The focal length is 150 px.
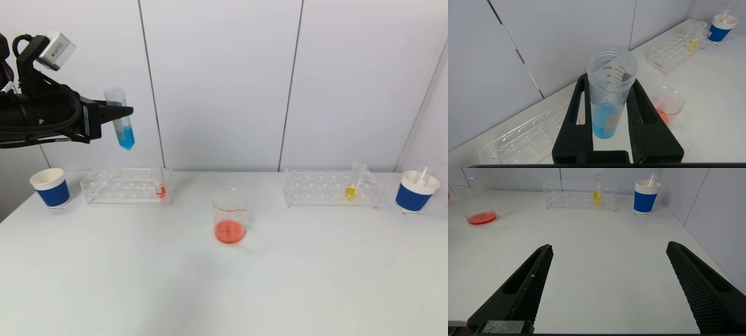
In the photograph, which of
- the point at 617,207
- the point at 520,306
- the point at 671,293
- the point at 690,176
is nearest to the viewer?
the point at 520,306

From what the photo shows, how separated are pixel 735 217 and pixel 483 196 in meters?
0.575

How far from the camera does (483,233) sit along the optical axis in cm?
38.6

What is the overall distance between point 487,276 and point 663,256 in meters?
0.356

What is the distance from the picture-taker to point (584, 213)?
493 mm

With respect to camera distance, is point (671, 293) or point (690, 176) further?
point (690, 176)

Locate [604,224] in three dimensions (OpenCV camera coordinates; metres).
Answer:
(0.020, -0.084, 0.439)

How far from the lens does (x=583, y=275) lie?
0.947 ft

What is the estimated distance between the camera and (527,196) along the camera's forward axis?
604mm

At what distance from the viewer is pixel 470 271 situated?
28.4 centimetres

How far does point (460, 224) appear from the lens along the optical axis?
41.8 centimetres

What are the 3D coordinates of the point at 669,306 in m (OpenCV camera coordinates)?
(0.113, 0.084, 0.241)

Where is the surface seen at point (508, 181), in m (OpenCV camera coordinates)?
(-0.376, -0.307, 0.635)

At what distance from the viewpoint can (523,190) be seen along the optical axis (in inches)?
25.98

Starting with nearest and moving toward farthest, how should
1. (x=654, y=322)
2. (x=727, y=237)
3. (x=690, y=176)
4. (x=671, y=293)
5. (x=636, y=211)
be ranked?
(x=654, y=322) → (x=671, y=293) → (x=727, y=237) → (x=690, y=176) → (x=636, y=211)

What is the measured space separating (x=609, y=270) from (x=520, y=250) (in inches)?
8.03

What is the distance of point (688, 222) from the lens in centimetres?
42.8

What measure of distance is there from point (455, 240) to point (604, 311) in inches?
15.30

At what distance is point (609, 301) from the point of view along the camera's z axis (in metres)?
0.245

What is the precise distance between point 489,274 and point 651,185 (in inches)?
19.37

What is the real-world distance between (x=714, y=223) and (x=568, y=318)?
14.09 inches

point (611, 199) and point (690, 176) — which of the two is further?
point (611, 199)

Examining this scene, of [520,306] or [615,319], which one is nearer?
[520,306]
